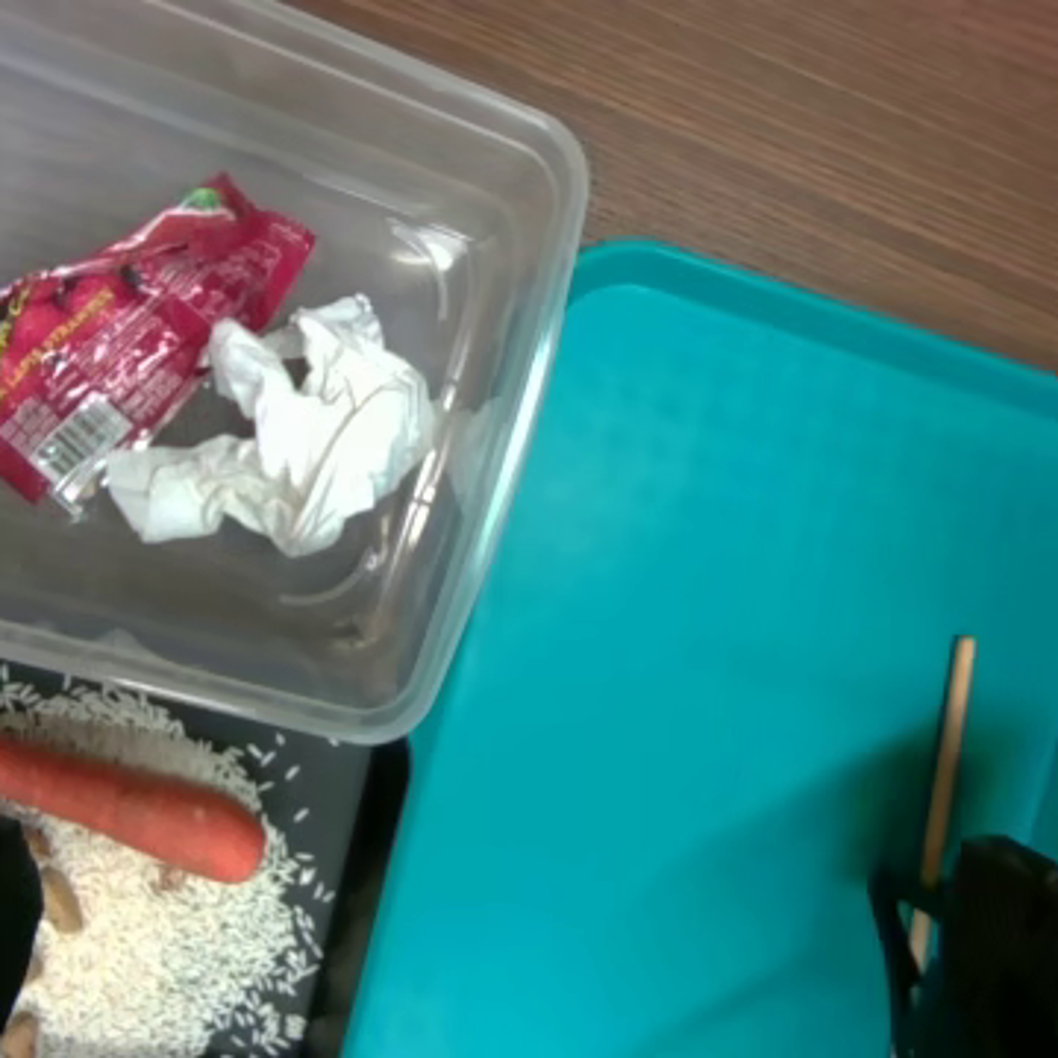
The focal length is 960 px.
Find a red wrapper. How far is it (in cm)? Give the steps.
Pixel: (63, 371)
Edges: (55, 269), (181, 400)
Size in pixels = sqrt((181 - 55)**2 + (400 - 269)**2) = 182 px
Physical size ~ 5.7 cm
Depth = focal length * physical size / size in pixels = 960 * 5.7 / 182 = 30.1 cm
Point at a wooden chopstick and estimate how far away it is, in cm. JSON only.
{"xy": [965, 645], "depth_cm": 41.3}
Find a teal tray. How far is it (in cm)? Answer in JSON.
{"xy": [827, 495], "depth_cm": 39.8}
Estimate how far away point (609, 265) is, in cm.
36.6
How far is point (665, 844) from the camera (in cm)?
39.6
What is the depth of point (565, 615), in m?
0.383
